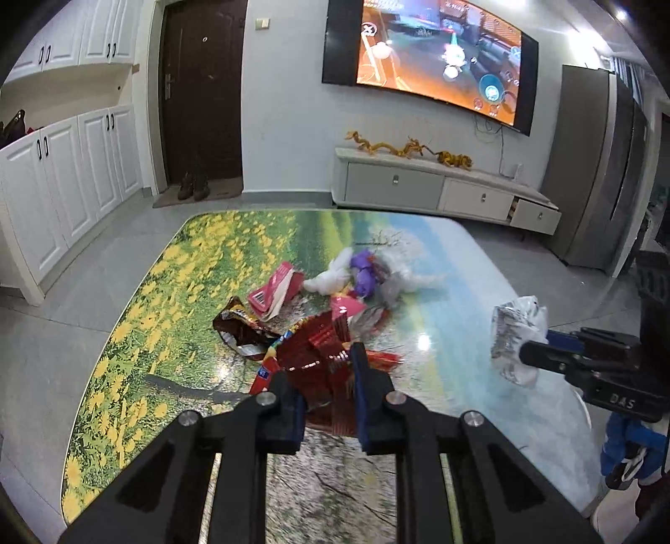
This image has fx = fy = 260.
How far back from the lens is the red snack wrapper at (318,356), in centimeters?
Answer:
9.7 cm
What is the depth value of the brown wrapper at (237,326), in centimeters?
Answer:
23.4 cm
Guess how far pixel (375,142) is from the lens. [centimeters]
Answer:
143.7 cm
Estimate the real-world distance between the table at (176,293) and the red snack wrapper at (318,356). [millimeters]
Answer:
282 mm
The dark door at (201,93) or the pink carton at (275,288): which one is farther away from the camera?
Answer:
the dark door
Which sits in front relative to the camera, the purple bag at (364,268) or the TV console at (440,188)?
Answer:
the purple bag
